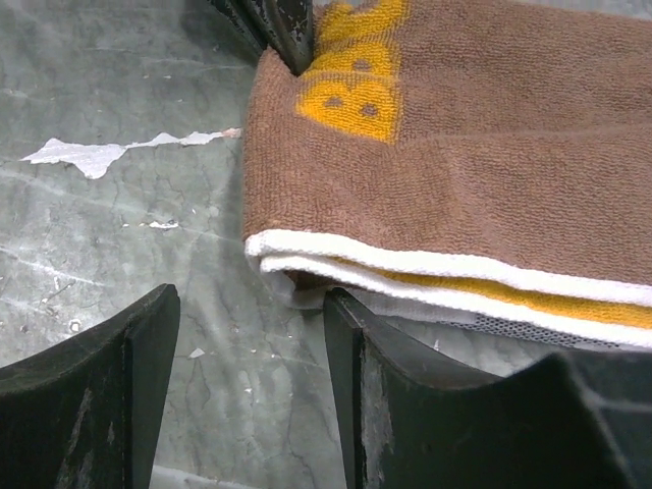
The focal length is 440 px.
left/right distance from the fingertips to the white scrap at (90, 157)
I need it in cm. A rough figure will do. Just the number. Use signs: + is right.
-6

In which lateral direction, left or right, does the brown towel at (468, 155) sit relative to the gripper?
right

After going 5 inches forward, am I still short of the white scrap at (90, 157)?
No

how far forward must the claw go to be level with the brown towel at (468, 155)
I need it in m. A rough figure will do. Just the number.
0.04

